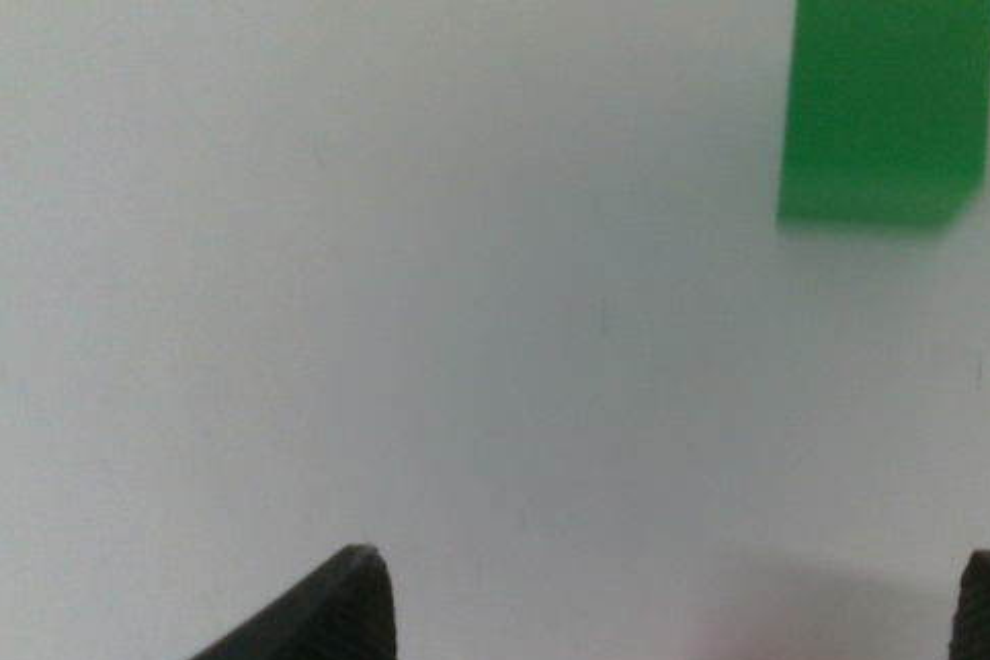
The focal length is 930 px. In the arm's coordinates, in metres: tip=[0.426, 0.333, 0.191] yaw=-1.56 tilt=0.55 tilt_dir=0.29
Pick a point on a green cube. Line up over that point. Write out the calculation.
Green cube: at (888, 115)
Where the gripper would land: (736, 567)
Offset right in the picture ~ 0.042 m
Offset up in the picture ~ 0.113 m
Picture right, in the arm's axes = (cos(yaw), sin(yaw)) = (cos(-1.56), sin(-1.56)) = (0.011, -1.000)
Picture up, in the arm's axes = (-sin(yaw), cos(yaw)) = (1.000, 0.011)
Move = offset right * picture right + offset up * picture up = 0.042 * (0.011, -1.000) + 0.113 * (1.000, 0.011) = (0.113, -0.041) m
New position = tip + move = (0.426, 0.333) + (0.113, -0.041) = (0.539, 0.292) m
Distance to move = sqrt(0.113**2 + (-0.041)**2) = 0.120 m
Lined up before the move (within 0.02 m)? 0.120 >= 0.02, so no
